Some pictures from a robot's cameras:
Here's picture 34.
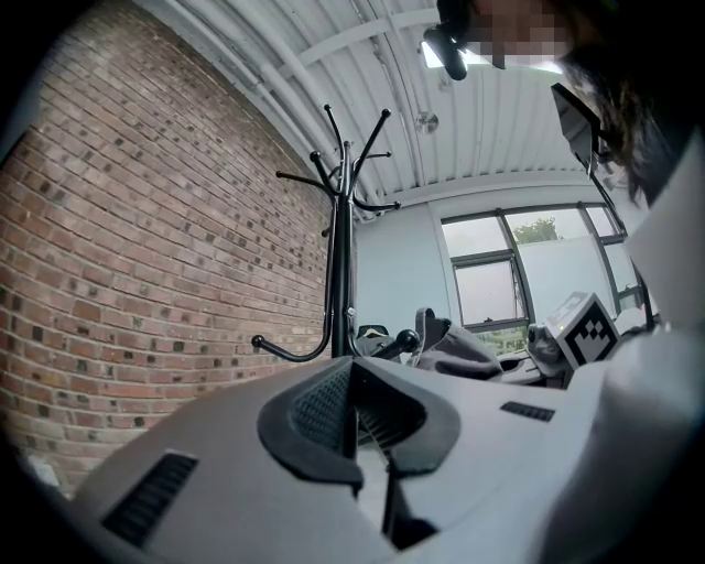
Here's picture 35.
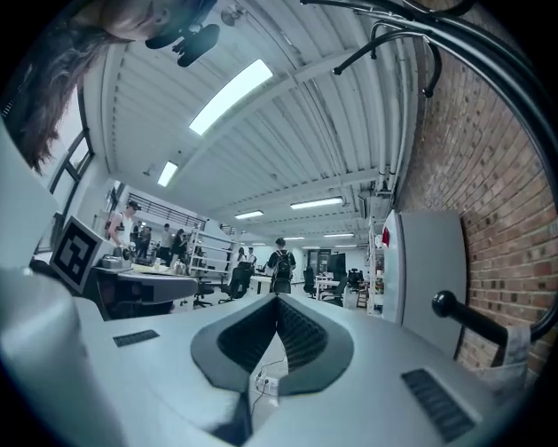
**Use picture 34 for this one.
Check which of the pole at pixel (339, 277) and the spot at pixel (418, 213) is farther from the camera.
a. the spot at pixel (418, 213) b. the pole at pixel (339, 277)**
a

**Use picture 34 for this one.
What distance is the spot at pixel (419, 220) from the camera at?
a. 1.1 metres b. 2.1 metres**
b

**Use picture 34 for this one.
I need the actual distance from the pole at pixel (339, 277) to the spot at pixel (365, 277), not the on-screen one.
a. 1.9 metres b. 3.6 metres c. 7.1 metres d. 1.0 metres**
a

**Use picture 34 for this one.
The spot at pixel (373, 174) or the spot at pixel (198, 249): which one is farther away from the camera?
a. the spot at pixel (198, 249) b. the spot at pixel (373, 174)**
b

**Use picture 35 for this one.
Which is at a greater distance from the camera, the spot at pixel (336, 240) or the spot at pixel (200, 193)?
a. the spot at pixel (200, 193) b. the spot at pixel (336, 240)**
b

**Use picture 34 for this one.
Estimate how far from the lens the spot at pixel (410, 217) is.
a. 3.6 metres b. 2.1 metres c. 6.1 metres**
b

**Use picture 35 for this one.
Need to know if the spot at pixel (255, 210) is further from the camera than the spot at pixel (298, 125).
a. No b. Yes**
b

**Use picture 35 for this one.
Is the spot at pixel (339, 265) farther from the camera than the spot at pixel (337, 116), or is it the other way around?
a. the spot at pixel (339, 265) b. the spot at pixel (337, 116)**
a

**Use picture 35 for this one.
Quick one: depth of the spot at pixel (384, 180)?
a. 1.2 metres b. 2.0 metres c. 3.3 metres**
b

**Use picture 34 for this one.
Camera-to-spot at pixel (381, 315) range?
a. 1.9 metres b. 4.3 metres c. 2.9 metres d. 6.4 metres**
a

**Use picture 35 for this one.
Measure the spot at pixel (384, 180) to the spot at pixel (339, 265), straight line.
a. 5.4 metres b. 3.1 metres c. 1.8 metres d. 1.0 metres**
b

